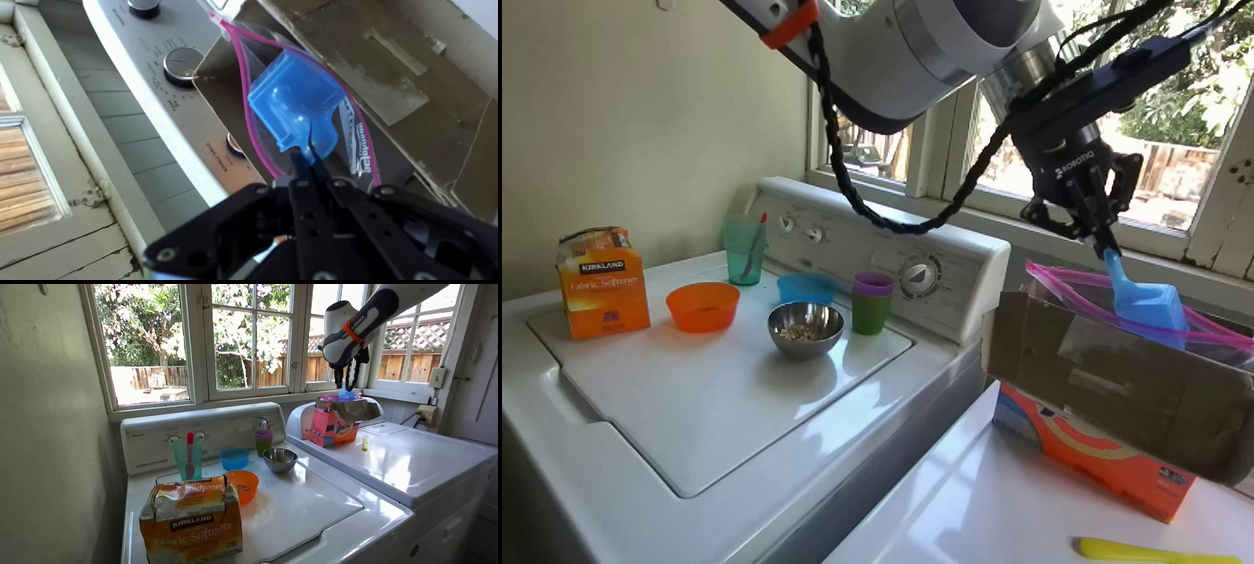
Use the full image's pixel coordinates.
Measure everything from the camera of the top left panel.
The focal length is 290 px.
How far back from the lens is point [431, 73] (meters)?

I'd say 0.235 m.

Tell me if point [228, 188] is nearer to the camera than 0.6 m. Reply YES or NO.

YES

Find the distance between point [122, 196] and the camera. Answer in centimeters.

Depth: 52.8 cm.

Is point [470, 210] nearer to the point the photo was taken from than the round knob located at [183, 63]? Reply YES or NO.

YES

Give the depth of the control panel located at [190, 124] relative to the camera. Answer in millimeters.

I'd say 417 mm.

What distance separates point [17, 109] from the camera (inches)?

23.1 in from the camera.

